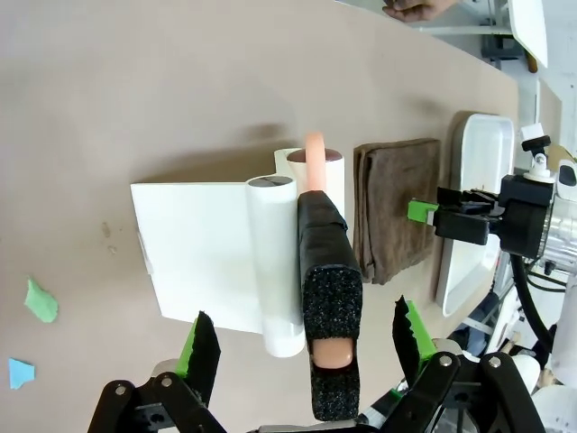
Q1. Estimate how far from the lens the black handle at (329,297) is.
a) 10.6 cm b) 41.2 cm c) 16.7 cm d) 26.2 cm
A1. a

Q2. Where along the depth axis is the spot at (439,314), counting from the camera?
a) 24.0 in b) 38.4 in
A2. a

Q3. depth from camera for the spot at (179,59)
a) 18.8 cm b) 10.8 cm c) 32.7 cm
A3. a

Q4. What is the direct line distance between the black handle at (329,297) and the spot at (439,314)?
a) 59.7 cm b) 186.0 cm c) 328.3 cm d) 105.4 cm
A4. a

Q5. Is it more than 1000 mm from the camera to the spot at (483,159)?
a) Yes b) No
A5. b

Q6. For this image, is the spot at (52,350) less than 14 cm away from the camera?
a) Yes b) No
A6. b

